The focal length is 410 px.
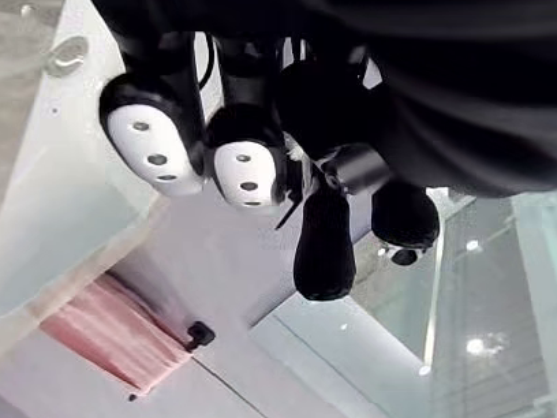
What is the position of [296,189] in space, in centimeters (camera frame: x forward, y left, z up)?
(13.4, -0.6, 0.6)

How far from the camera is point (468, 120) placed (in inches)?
2.34

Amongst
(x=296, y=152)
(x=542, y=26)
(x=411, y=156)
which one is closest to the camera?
(x=542, y=26)

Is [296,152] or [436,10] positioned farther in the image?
[296,152]

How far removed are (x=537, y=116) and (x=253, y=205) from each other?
0.258 feet

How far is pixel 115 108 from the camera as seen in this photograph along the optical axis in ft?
0.317

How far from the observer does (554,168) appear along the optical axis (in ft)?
0.207

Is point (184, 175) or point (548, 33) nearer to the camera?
point (548, 33)

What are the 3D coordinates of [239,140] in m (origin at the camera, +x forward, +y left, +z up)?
(0.096, 0.009, 0.016)

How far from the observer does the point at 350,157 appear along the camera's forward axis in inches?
3.33

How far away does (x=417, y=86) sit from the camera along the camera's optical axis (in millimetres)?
61

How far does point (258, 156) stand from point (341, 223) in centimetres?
3.6

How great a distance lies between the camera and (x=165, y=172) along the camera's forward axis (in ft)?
0.390

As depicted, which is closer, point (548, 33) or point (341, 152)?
point (548, 33)

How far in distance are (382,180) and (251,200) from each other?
40mm

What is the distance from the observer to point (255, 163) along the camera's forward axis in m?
0.102

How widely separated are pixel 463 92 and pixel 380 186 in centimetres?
4.0

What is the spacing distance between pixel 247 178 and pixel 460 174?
5.5 cm

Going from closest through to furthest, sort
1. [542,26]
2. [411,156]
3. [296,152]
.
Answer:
[542,26]
[411,156]
[296,152]

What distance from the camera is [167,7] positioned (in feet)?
0.261

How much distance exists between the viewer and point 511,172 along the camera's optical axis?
0.066 m

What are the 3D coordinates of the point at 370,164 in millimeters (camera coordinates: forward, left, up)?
(84, -19, 9)

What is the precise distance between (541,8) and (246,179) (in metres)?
0.074
